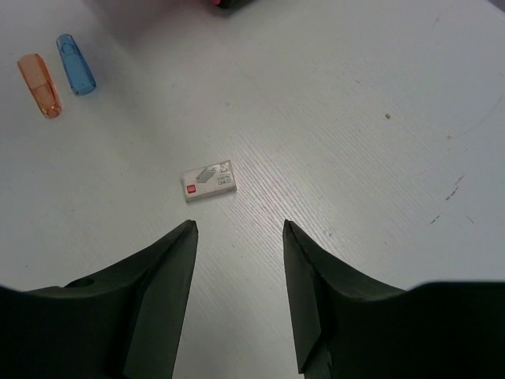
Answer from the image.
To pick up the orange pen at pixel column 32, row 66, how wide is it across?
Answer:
Approximately 0.026 m
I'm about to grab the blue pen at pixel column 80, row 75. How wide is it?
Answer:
Approximately 0.025 m
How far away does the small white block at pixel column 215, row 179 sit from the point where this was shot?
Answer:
Approximately 0.322 m
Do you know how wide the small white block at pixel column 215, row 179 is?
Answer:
Approximately 0.031 m
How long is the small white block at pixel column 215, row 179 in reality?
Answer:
Approximately 0.053 m
